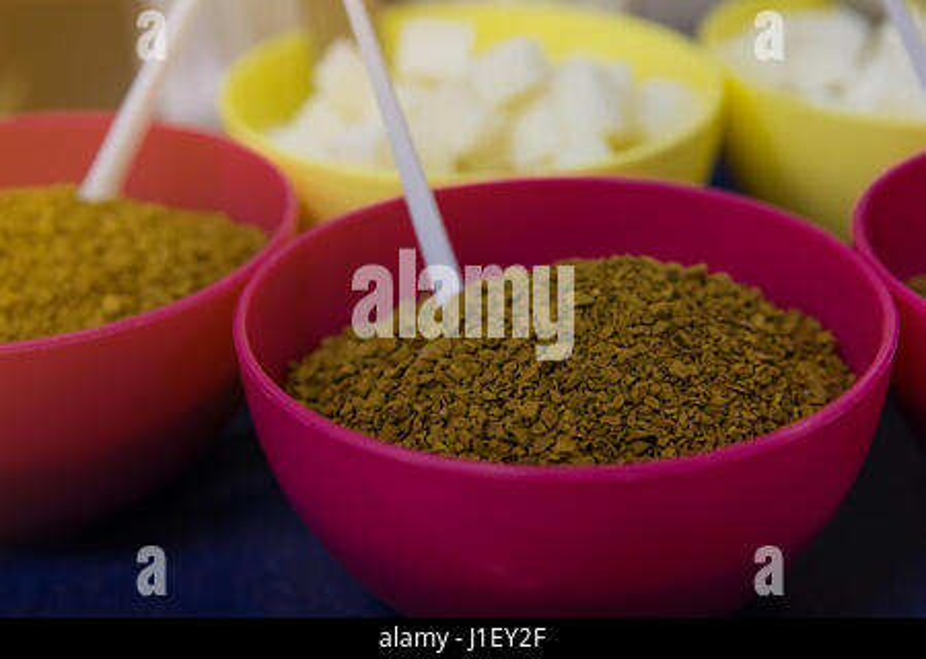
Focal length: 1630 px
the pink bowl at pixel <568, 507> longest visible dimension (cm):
13.0
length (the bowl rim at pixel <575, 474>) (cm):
13.5
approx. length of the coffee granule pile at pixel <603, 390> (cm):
12.3
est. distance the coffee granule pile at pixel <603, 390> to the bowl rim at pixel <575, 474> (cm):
4.7
